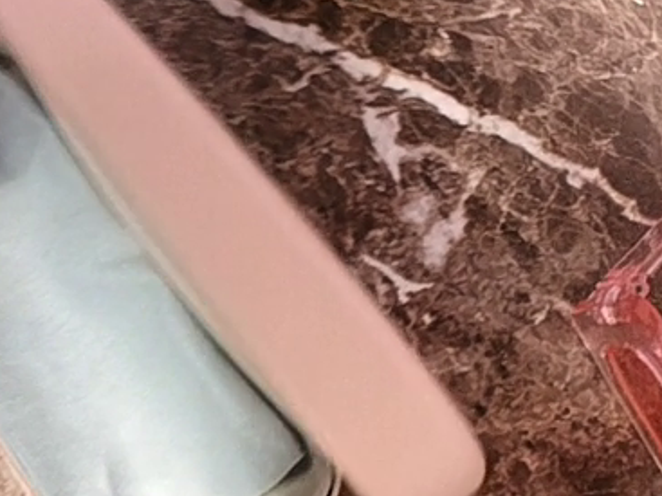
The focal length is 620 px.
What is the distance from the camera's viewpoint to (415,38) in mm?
160

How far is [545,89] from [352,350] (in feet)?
0.386

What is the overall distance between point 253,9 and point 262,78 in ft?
0.072

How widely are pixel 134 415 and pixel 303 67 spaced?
101 millimetres

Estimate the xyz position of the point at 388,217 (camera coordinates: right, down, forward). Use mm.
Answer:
(14, -8, 153)

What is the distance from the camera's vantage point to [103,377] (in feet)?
0.484

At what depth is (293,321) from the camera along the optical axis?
0.222 feet

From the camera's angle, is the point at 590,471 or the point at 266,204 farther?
the point at 590,471

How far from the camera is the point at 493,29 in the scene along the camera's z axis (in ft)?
0.523

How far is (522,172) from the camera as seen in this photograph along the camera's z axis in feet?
0.503

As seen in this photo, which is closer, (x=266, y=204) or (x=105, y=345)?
(x=266, y=204)

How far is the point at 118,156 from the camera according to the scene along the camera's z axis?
71mm

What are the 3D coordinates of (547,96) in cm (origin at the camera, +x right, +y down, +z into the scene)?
(5.9, -4.0, 15.6)

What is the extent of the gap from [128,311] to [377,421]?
102 mm

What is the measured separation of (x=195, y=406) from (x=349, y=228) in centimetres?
5.8

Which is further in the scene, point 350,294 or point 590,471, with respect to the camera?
point 590,471

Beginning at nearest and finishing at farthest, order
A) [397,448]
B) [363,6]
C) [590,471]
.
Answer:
1. [397,448]
2. [590,471]
3. [363,6]

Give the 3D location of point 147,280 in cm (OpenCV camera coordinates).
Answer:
(-4.7, 0.8, 15.3)

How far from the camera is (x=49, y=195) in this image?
0.511 ft

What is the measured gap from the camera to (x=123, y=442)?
145 mm

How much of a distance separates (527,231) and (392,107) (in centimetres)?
4.7

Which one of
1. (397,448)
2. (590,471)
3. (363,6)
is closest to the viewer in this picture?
(397,448)

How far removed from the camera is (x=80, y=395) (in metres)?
0.147
